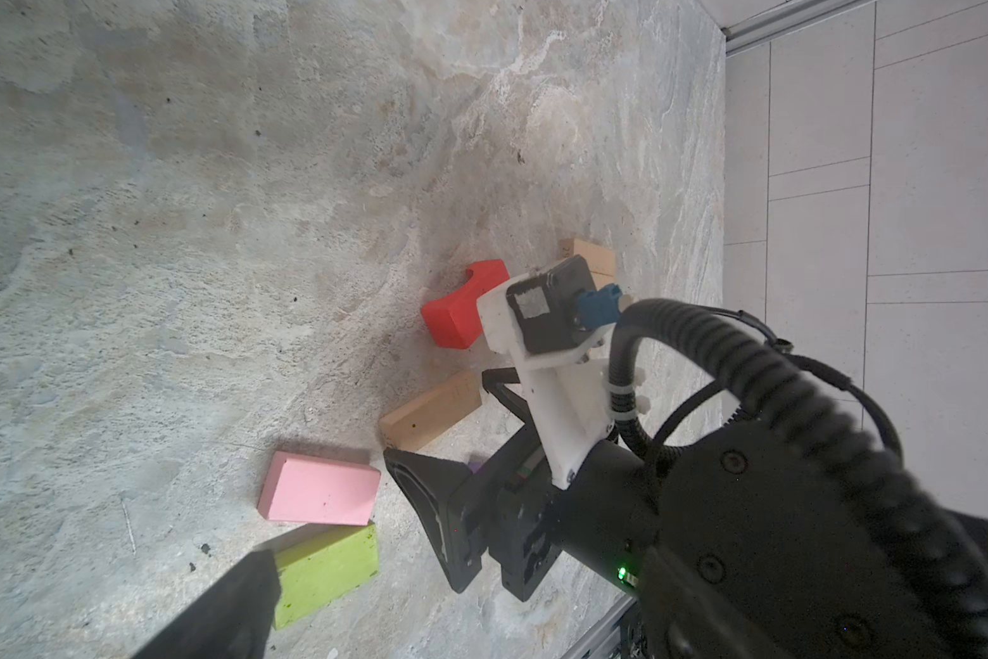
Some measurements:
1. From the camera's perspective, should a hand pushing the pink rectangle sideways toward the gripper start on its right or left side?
left
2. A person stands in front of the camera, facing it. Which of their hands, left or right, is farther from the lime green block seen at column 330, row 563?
left
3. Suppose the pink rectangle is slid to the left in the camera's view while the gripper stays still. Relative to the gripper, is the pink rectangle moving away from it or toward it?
away from it
